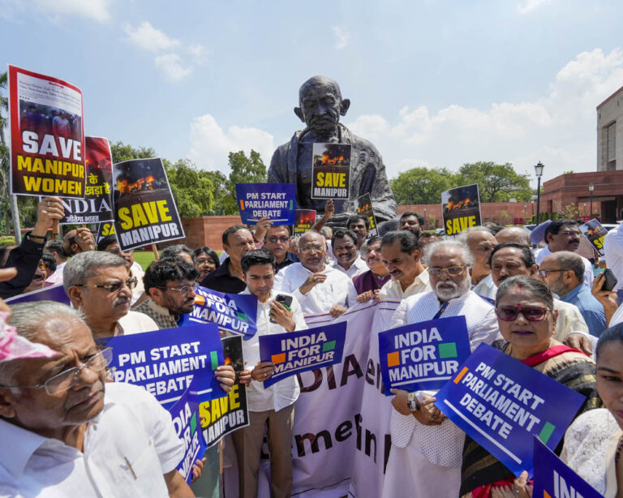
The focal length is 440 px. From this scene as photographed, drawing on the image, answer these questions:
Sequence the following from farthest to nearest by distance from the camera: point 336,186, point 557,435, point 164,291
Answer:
point 336,186 → point 164,291 → point 557,435

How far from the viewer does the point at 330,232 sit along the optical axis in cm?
734

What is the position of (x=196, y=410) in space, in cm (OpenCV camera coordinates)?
(-61, 86, 233)

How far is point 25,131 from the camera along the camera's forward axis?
347cm

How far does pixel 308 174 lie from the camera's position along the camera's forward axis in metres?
9.04

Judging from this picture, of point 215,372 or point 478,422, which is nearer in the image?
point 478,422

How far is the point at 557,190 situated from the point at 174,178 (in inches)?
1458

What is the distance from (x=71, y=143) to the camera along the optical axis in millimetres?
3748

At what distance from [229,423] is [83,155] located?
2.65 meters

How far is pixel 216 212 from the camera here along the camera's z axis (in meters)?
45.8

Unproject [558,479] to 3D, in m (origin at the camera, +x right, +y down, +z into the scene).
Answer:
(0.79, 0.74, 1.40)

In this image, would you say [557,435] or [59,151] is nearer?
[557,435]

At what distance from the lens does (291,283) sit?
4.51 m

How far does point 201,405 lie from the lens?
8.17ft

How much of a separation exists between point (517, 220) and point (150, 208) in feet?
177

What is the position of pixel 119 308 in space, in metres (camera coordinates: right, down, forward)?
(-1.05, 0.33, 2.39)

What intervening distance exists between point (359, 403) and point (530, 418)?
2000 mm

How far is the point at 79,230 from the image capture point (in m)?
4.60

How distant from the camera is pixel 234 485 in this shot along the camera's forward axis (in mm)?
3408

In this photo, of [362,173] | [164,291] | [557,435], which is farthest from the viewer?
[362,173]

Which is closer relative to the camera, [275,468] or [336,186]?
[275,468]

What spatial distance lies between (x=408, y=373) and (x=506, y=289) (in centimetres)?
81

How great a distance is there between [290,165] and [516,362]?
299 inches
